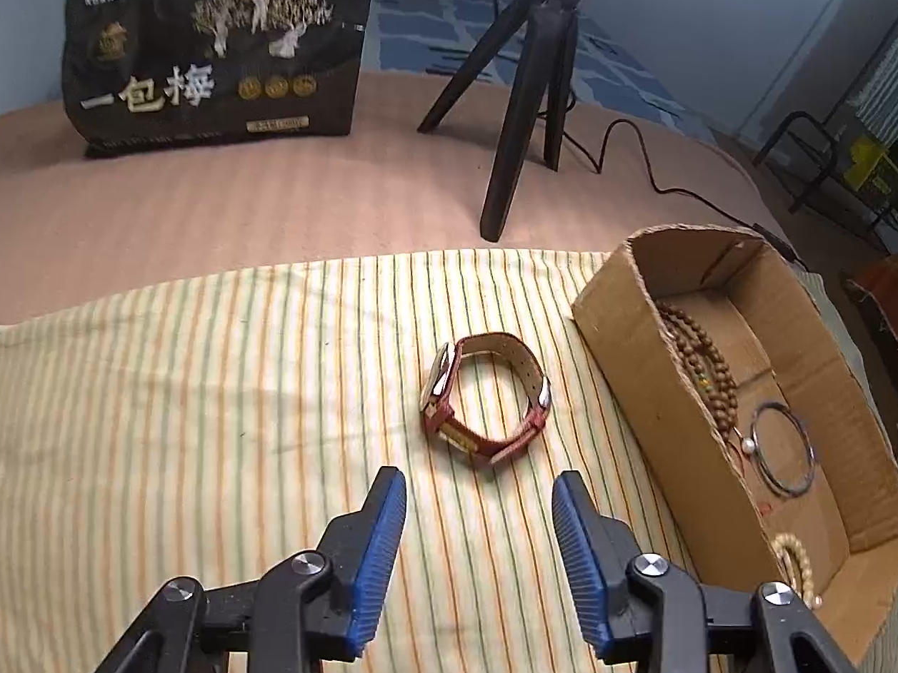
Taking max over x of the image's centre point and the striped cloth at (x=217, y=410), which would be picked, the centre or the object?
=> the centre
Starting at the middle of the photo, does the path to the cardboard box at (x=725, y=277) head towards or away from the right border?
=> towards
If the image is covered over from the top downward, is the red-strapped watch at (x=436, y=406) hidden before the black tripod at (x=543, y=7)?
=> no
